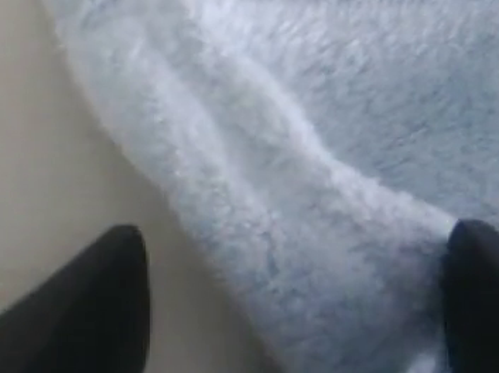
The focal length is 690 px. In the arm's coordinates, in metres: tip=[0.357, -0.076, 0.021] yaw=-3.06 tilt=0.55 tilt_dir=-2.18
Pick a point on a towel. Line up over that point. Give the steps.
Towel: pixel (332, 92)
Spot straight below the gripper: (297, 302)
Offset right in the picture: about 0.015 m
Offset up in the picture: about 0.040 m
Picture right, in the arm's axes = (cos(yaw), sin(yaw)) = (cos(-3.06), sin(-3.06)) = (-0.997, -0.082)
Picture up, in the arm's axes = (-sin(yaw), cos(yaw)) = (0.082, -0.997)
Move = offset right * picture right + offset up * picture up = 0.015 * (-0.997, -0.082) + 0.040 * (0.082, -0.997) = (-0.012, -0.041) m
Goal = tip + move = (0.357, -0.076) + (-0.012, -0.041) = (0.345, -0.117) m
Length of the move = sqrt((-0.012)^2 + (-0.041)^2) = 0.043 m
Lined up to begin with (within 0.02 m)? 0.043 >= 0.02, so no
